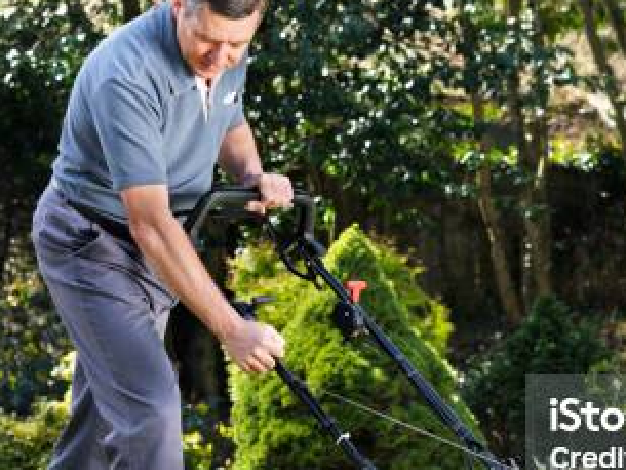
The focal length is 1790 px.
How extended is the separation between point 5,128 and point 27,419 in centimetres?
386

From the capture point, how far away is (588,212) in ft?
63.9

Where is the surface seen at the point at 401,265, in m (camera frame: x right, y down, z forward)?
(0.55, 0.19, 11.15)

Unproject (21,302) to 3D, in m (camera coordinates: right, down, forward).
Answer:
(-2.30, 0.54, 14.31)

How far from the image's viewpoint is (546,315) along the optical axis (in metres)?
11.3

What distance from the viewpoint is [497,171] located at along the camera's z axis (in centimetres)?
1601

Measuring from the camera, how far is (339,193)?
15.2m

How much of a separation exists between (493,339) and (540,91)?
16.0 ft

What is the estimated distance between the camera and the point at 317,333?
30.6ft

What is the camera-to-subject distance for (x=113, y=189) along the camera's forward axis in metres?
5.15

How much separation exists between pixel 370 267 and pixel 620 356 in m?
3.45

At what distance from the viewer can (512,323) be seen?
17.3 m

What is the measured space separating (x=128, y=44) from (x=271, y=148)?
812cm

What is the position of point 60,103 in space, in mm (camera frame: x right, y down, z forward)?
(-1958, -1019, 14089)

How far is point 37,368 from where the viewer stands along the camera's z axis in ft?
44.5

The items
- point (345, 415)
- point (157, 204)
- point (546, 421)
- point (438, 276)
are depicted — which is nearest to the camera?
point (157, 204)

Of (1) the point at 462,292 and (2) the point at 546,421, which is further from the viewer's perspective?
(1) the point at 462,292

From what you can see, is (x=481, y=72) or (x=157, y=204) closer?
(x=157, y=204)

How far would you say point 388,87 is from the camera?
12432mm

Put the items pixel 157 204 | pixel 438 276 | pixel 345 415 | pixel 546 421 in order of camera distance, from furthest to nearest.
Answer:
pixel 438 276, pixel 546 421, pixel 345 415, pixel 157 204

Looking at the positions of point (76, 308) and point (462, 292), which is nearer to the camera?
point (76, 308)

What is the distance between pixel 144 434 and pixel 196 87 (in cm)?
99

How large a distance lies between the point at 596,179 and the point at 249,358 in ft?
49.8
